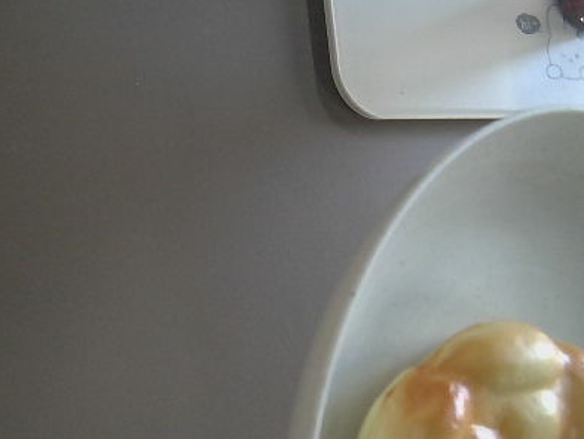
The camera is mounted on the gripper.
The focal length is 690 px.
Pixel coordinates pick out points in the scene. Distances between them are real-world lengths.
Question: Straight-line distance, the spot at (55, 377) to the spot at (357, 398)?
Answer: approx. 237 millimetres

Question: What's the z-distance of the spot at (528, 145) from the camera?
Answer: approx. 193 millimetres

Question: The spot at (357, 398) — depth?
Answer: approx. 167 millimetres

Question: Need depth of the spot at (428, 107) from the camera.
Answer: approx. 511 millimetres

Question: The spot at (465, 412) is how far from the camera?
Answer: approx. 164 millimetres

